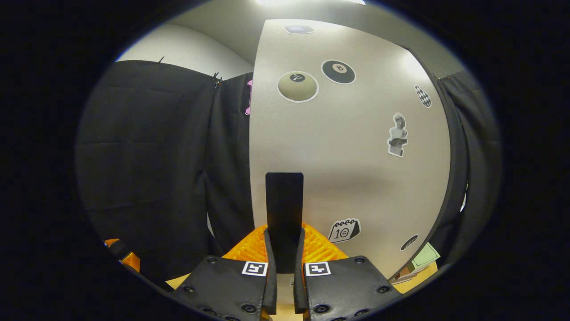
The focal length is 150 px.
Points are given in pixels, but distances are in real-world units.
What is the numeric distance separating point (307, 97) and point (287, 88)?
26mm

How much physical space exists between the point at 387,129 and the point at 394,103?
0.153 feet

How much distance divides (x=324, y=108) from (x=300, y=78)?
53mm

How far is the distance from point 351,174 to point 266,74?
0.539 ft

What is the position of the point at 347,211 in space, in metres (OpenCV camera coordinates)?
(0.068, 0.059, 0.139)

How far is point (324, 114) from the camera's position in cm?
13.8

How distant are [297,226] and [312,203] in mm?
41

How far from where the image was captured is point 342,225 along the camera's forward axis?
0.459 ft

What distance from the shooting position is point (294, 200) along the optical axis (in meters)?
0.10

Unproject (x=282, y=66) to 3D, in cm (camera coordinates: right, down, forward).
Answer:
(-0.3, -13.9, 14.0)

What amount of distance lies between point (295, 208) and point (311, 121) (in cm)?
9.7

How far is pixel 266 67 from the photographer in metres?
0.14

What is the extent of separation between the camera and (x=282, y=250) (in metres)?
0.10

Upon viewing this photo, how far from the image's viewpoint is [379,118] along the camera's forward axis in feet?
0.44

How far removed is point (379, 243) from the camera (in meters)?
0.14

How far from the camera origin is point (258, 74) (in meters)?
0.14

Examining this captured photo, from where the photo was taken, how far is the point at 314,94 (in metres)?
0.14

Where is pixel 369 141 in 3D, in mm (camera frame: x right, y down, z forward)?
(93, -28, 136)
